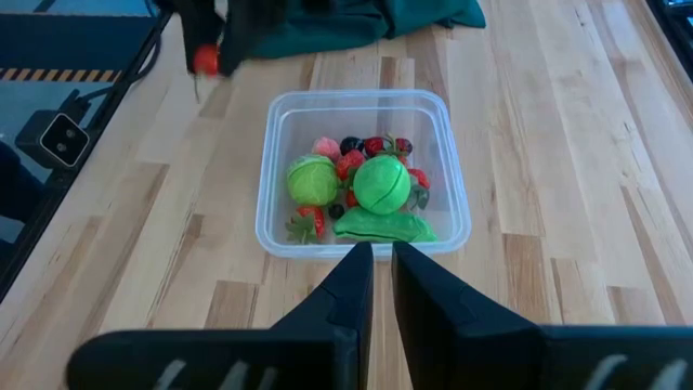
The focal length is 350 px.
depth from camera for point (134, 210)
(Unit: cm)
Approx. 35.3 cm.

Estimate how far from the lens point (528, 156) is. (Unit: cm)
Approx. 39.0 cm.

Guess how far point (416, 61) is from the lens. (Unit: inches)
Approx. 18.4 in.

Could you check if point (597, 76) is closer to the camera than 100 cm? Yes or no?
Yes.

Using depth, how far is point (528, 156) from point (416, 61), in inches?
Approx. 7.6 in.

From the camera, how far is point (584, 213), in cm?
Approx. 35.5 cm.

